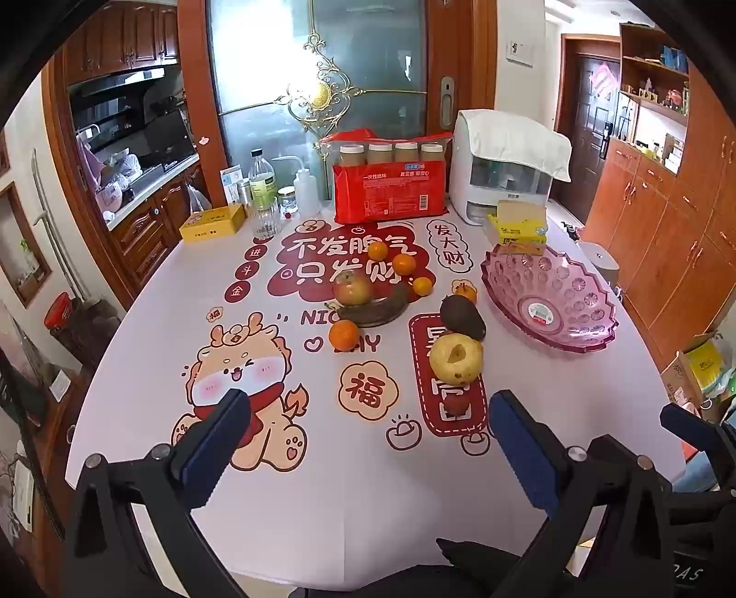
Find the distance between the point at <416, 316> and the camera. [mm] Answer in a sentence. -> The point at <416, 316> lies at roughly 467 mm from the camera.
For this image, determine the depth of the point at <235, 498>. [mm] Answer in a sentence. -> From where the picture was taken, the point at <235, 498> is about 264 mm away.
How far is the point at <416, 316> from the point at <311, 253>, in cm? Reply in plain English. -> Straight-line distance, the point at <416, 316> to the point at <311, 253>: 28.0 cm.
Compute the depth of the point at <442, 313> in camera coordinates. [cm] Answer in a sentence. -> Looking through the camera, the point at <442, 313> is about 42.2 cm away.
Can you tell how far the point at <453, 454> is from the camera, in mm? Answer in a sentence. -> The depth of the point at <453, 454> is 305 mm.
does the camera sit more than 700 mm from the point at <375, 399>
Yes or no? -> No.
